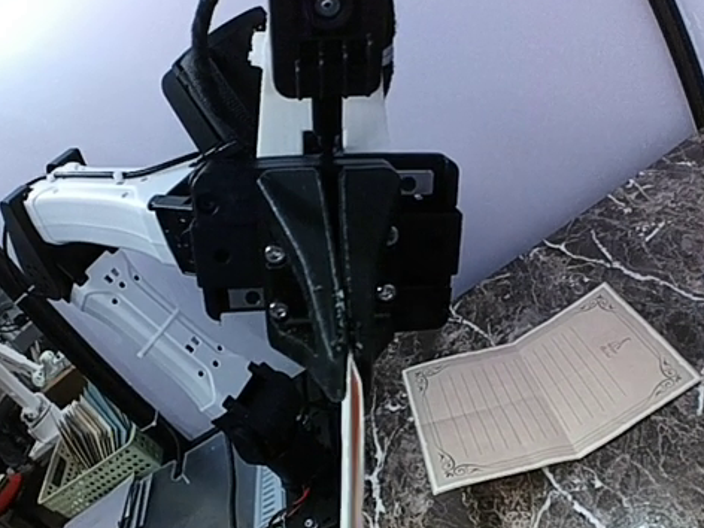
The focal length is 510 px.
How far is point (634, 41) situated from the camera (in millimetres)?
633

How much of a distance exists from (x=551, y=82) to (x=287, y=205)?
2.007 ft

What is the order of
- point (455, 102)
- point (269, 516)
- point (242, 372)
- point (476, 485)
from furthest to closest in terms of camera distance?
1. point (455, 102)
2. point (269, 516)
3. point (242, 372)
4. point (476, 485)

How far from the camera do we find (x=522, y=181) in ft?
2.24

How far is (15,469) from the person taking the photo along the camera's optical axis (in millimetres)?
2452

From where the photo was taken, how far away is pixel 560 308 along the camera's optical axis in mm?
543

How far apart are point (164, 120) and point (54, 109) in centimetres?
15.4

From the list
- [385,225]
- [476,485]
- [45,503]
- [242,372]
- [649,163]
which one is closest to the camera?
[385,225]

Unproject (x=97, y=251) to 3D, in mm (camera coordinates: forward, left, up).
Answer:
(456, 247, 15)

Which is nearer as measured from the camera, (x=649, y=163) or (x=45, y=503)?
(x=649, y=163)

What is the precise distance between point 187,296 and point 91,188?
31.3 centimetres

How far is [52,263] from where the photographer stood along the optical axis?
1.367 feet

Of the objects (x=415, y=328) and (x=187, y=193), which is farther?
(x=187, y=193)

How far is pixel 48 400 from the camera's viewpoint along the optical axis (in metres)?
1.14

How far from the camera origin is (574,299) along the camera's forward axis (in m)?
0.54

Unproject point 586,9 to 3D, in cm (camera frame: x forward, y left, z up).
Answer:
(61.0, -32.8, 36.2)

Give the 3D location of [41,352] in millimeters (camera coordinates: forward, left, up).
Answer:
(1076, 759, -205)

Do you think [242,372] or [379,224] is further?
[242,372]

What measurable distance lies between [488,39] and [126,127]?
0.48 meters

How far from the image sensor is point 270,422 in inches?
19.08

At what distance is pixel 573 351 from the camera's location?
1.570ft

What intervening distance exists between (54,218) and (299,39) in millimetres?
326

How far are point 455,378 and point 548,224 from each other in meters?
0.32
